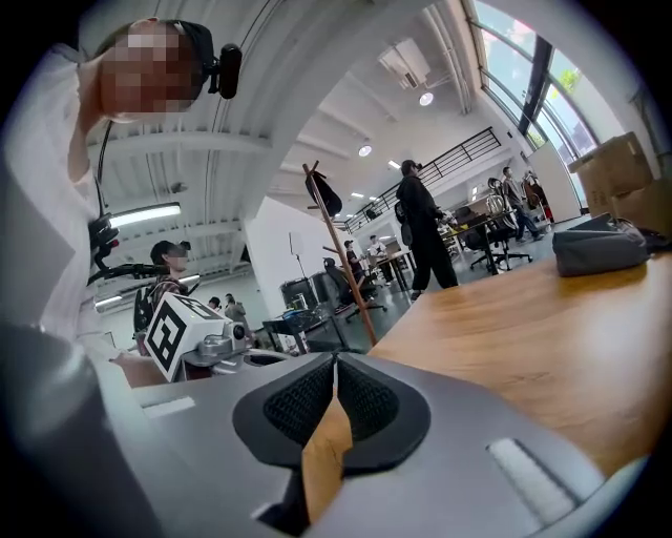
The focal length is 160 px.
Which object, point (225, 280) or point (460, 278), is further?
point (225, 280)

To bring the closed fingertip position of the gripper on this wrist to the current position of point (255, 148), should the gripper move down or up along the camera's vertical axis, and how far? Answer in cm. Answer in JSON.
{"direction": "up", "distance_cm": 146.0}

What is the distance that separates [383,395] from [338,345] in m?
1.721

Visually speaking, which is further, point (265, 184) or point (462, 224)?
point (265, 184)

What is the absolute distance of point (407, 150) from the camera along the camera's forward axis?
4.605m

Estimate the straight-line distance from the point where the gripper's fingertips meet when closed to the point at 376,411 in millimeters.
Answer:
54

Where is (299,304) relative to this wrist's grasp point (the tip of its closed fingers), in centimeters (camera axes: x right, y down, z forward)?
(-44.1, 33.6, 178.8)

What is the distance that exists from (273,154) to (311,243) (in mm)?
2494

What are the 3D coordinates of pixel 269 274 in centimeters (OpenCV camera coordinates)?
(-124.2, 4.4, 281.1)

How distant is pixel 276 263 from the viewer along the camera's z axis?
2.989 metres

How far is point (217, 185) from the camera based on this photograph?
1.812 meters

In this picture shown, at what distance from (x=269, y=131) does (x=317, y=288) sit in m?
2.899

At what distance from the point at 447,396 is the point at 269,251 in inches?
125.97

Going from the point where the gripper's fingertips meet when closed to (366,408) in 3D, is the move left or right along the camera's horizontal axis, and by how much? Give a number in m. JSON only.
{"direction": "right", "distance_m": 0.024}

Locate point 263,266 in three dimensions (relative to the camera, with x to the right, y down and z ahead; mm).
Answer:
(-1341, -110, 2751)

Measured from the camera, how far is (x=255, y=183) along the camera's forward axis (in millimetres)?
1954

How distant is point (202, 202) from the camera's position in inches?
76.24

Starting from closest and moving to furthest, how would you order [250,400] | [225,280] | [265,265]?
[250,400] → [265,265] → [225,280]

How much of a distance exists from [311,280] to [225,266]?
9.593 feet

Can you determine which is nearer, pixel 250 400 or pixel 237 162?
pixel 250 400

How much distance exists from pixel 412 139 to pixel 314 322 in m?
6.516

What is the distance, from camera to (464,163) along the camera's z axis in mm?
3647

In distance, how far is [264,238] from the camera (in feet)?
9.480

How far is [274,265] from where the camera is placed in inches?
115.46

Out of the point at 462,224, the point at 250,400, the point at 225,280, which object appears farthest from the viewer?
the point at 225,280

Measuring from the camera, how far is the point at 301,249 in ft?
9.020

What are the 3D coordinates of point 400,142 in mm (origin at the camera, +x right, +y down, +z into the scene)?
(2253, -4573, 4442)
